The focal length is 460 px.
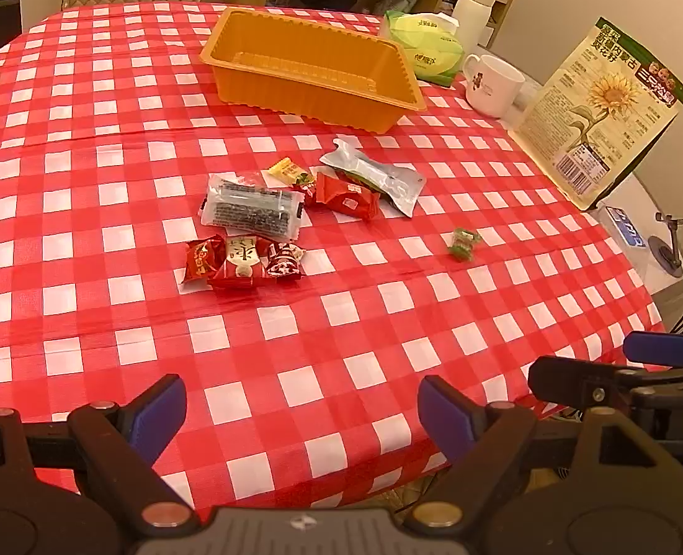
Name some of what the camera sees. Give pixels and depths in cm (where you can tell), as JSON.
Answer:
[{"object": "desk", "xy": [67, 249], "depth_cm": 33.8}, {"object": "silver pouch", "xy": [377, 174], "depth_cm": 48.0}, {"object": "empty orange tray", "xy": [309, 69]}, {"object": "small green candy", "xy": [465, 243], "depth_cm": 46.6}, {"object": "red packet", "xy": [346, 195], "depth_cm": 44.1}, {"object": "upright sunflower-seed bag", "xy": [600, 112], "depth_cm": 57.9}]

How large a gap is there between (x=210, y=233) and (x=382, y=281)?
0.158m

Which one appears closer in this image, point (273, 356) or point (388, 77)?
point (273, 356)

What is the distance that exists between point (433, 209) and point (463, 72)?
0.374 meters

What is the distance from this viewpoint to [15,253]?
1.041 ft

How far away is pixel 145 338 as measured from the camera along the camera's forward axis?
313 millimetres

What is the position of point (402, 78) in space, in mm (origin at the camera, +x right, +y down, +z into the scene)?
(87, -268, 582)

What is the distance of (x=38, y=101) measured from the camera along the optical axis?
1.445 feet

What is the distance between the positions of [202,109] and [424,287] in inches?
12.93

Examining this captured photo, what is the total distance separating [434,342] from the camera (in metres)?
0.392

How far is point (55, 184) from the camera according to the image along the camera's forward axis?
0.373 m

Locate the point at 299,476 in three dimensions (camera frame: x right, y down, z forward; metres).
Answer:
(-0.026, 0.135, 0.293)

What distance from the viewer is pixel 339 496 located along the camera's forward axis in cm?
32.3

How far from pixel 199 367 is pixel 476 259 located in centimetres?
29.8

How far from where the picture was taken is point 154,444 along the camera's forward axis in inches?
4.27

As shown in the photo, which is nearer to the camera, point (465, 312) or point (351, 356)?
point (351, 356)

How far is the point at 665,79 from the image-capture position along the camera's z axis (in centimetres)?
49.7

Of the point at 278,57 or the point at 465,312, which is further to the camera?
the point at 278,57
